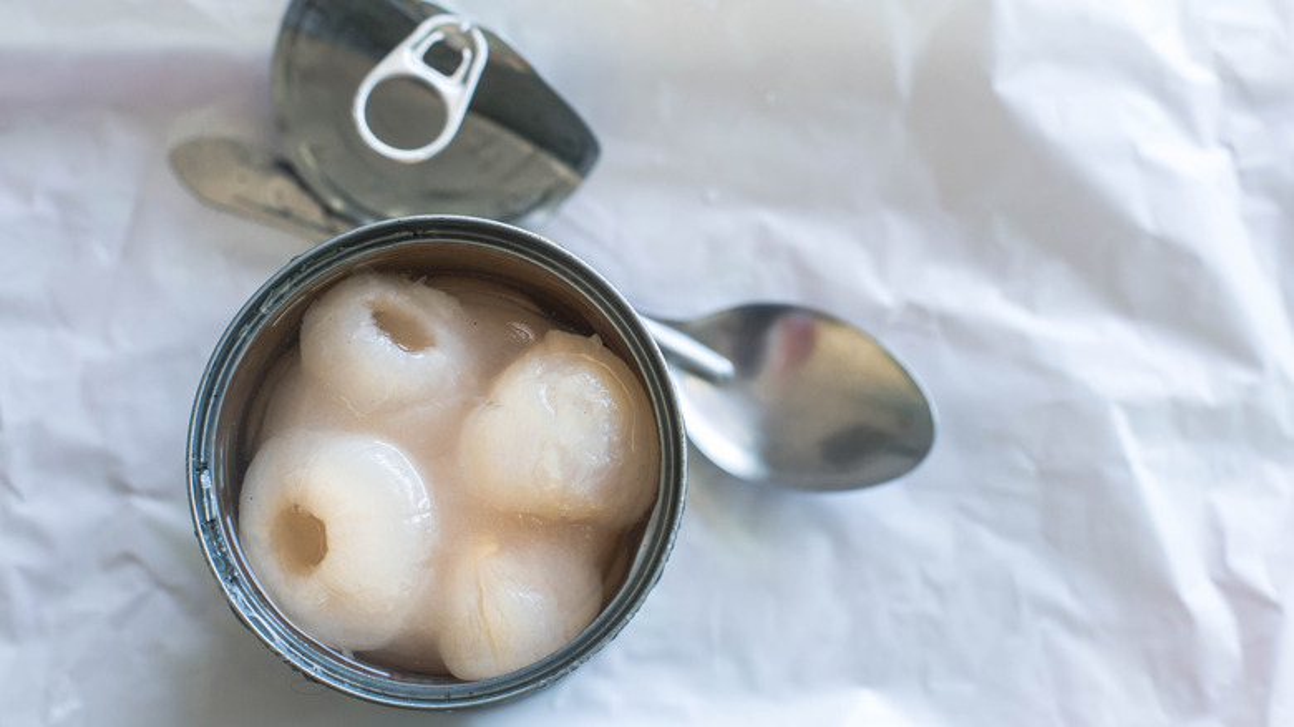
width across the peeled lychee fruit at <339, 535>: 4cm
the pull tab ring camera range: 31cm
the pull tab ring aperture needed: 2cm
estimated width of the can of lychee at <437, 465>: 8cm
the open metal can at <282, 331> grip opening: 8cm
the pull tab ring at <430, 77> → the peeled lychee fruit at <339, 535> length: 10cm
foreground pick, the metal spoon at <715, 359> vs the peeled lychee fruit at <339, 535>: the peeled lychee fruit
